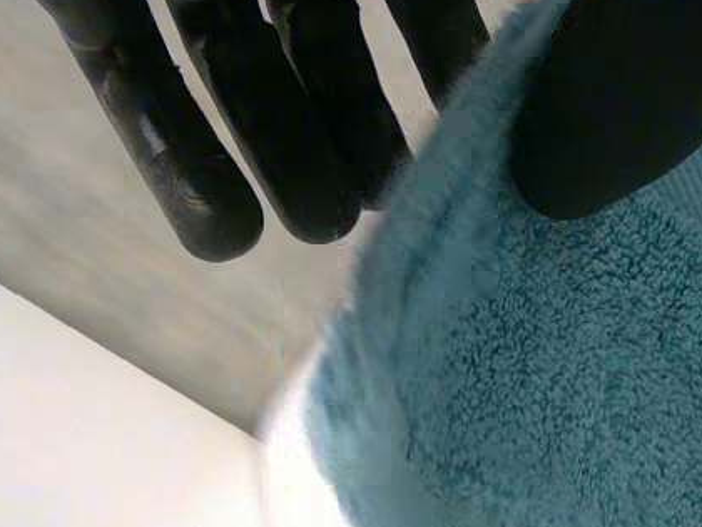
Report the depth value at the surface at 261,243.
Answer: 70.5 centimeters or so.
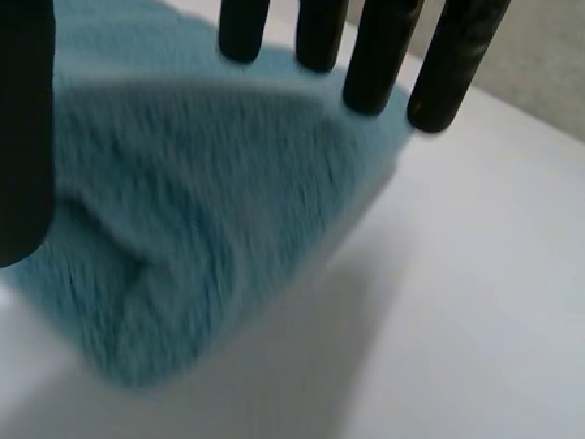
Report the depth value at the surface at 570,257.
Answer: 41.7 centimeters or so.
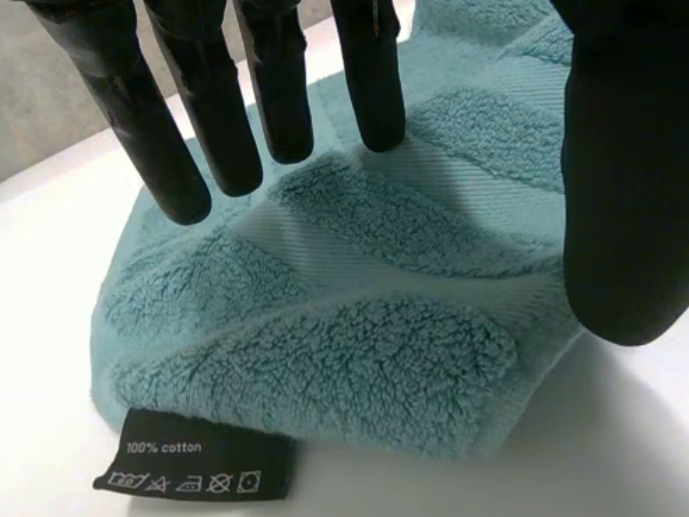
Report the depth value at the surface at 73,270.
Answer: 36.9 centimeters or so.
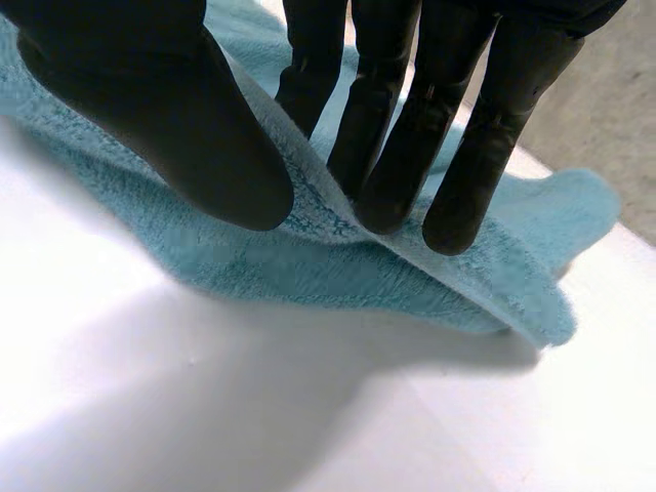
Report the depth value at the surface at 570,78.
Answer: 56.9 centimeters or so.
